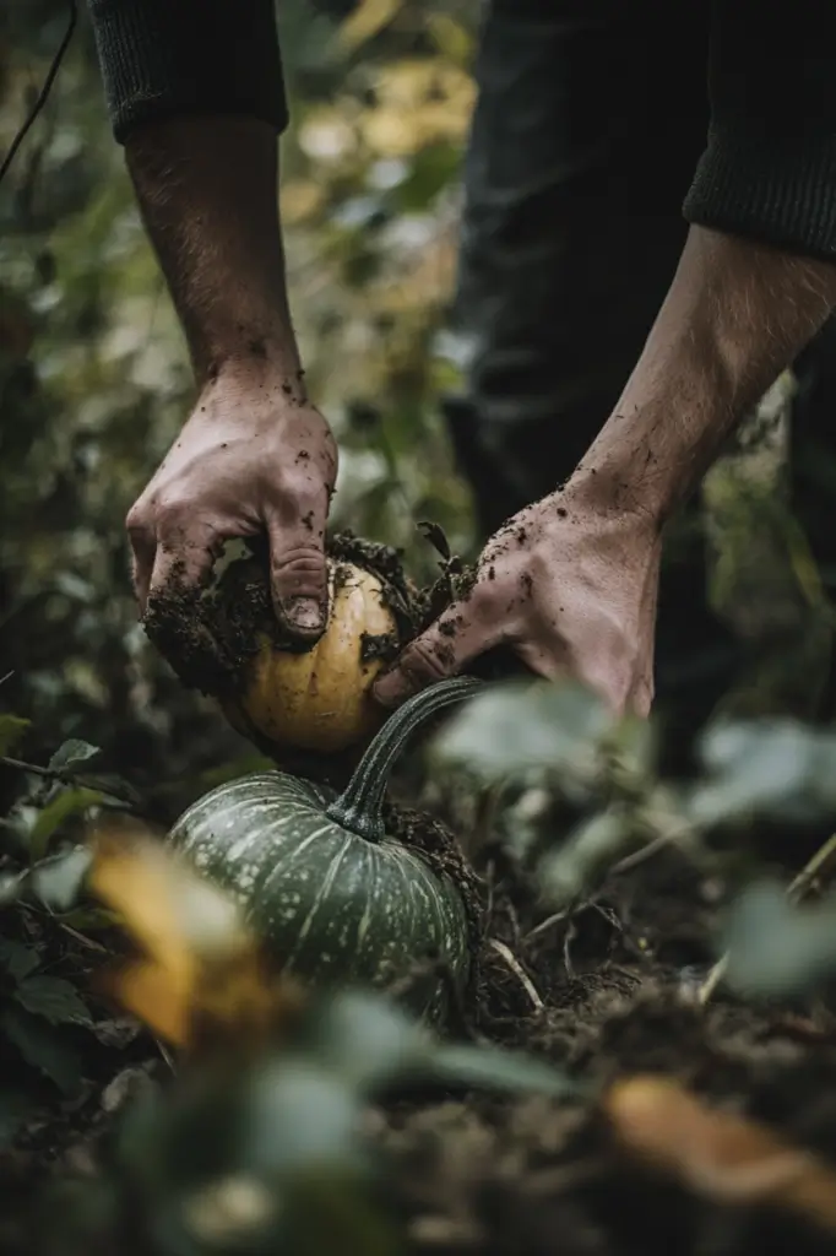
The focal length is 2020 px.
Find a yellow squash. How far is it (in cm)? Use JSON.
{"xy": [321, 675], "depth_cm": 102.5}
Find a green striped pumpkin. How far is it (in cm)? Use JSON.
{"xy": [334, 871], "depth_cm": 91.5}
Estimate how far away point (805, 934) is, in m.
0.669
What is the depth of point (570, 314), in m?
1.503
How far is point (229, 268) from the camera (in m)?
1.126
